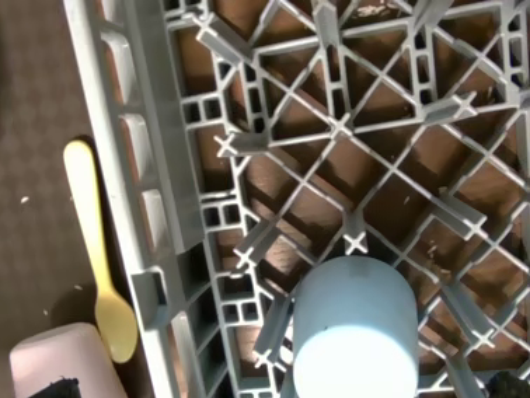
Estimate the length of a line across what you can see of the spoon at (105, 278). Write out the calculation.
Real size ≈ 16.1 cm
Edges: (69, 143), (127, 361)
Size in the image = √((127 − 69)² + (361 − 143)²) = 226 px
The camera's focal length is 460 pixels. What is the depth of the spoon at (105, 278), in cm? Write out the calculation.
Distance = focal length × real size ÷ size in the image = 460 × 16.1 ÷ 226 = 32.8 cm
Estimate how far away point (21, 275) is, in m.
0.34
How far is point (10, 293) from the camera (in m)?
0.35
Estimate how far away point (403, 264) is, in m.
0.29
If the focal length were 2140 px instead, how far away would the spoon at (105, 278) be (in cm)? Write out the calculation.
Distance = focal length × real size ÷ size in the image = 2140 × 16.1 ÷ 226 = 152.5 cm
